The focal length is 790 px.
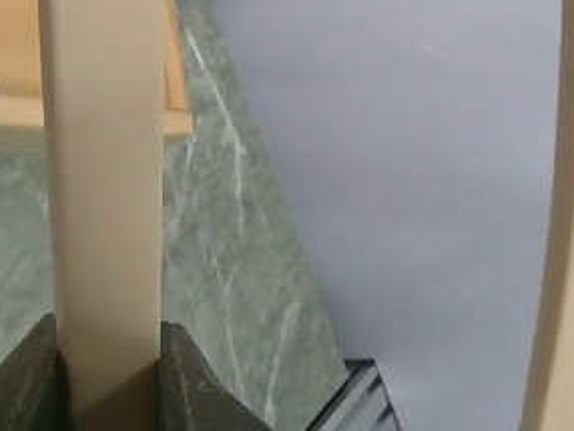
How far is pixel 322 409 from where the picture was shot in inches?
24.83

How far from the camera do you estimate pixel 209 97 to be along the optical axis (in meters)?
0.579

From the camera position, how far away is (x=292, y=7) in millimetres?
601

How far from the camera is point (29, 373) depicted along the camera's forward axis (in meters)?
0.106

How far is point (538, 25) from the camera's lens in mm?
533

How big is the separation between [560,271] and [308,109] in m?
0.476

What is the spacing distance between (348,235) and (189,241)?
0.163 metres

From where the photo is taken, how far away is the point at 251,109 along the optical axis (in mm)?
626

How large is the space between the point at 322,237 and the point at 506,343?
0.530ft

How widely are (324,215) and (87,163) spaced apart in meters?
0.553

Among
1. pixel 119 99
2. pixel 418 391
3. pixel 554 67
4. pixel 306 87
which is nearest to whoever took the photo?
pixel 119 99

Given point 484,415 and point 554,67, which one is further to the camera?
point 484,415

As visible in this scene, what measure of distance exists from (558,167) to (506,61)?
42.0 centimetres

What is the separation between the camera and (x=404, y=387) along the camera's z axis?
0.691 metres

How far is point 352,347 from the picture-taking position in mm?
695

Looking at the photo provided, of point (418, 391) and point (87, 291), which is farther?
point (418, 391)

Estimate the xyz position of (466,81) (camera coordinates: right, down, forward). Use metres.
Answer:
(0.119, -0.091, 0.566)

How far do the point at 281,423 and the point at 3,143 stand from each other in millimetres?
307

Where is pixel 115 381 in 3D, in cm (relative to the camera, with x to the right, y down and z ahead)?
(-2.6, 2.6, 11.7)

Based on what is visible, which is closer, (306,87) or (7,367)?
(7,367)

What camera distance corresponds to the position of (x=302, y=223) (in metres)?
0.664

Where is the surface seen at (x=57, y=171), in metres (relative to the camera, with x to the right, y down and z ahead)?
(-0.030, -0.006, 0.101)

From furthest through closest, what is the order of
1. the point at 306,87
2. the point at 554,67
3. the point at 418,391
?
the point at 418,391 > the point at 306,87 > the point at 554,67
